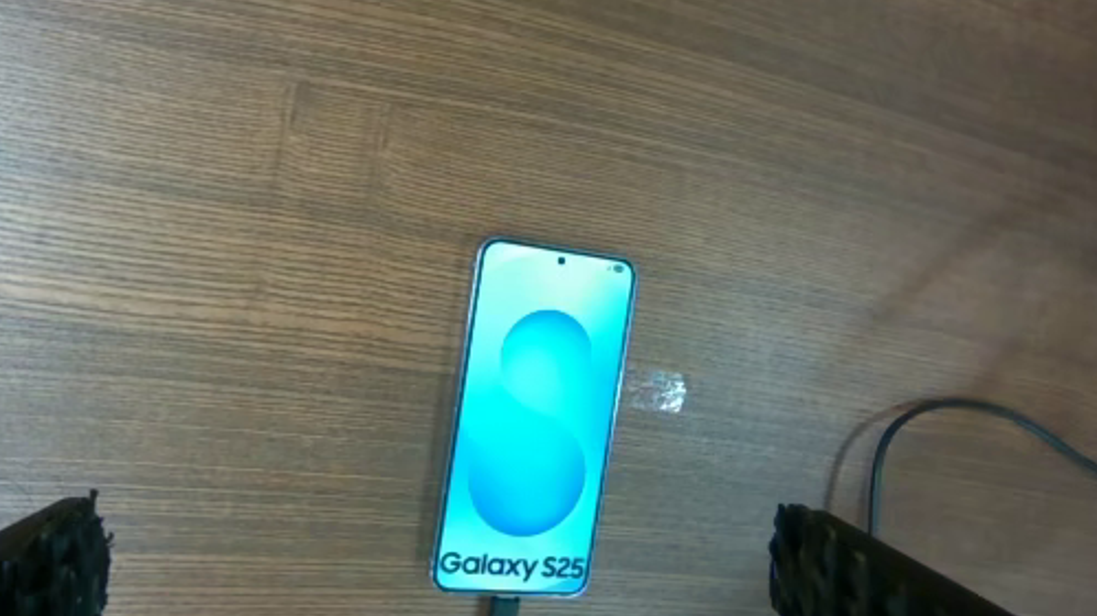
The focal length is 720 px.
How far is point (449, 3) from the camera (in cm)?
28.5
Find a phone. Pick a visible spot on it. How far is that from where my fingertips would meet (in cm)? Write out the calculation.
Where the fingertips would meet: at (444, 542), depth ≈ 9.5 cm
Phone: at (550, 295), depth ≈ 29.4 cm
Ahead = object depth - fingertip depth = 29.4 - 9.5 = 19.9 cm
Right of the fingertips ≈ 4.2 cm
Down from the fingertips ≈ -3.1 cm
Total distance = √(ahead² + right² + down²) = √(19.9² + 4.2² + (-3.1)²) = 20.6 cm
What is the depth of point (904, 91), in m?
0.347
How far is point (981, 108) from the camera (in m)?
0.360
